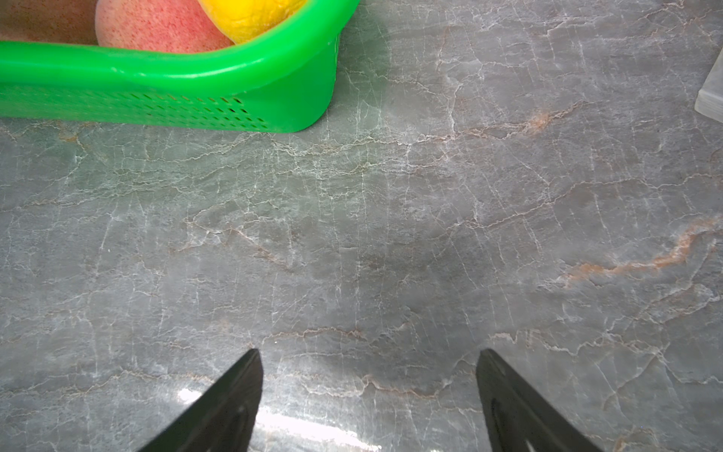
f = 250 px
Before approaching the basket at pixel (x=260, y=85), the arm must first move 1.7 inches to the left and 3.4 inches up.
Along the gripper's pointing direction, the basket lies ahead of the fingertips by 2.0 inches.
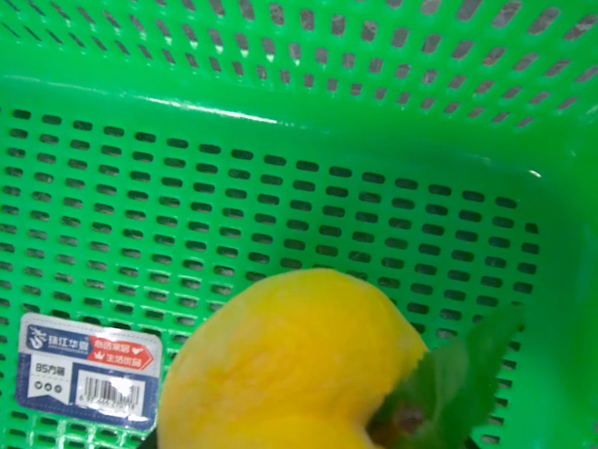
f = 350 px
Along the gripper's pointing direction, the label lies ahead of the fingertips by 1.4 inches.
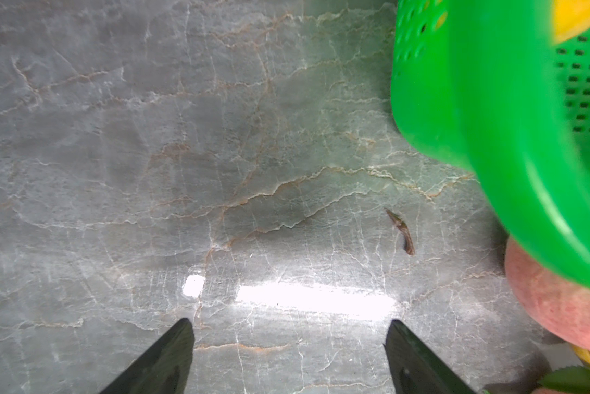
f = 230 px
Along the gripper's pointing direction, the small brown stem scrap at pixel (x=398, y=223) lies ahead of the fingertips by 2.3 inches.
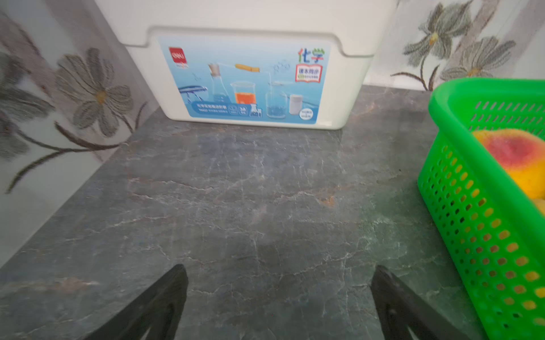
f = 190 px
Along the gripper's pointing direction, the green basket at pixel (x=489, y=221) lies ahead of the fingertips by 1.5 inches.
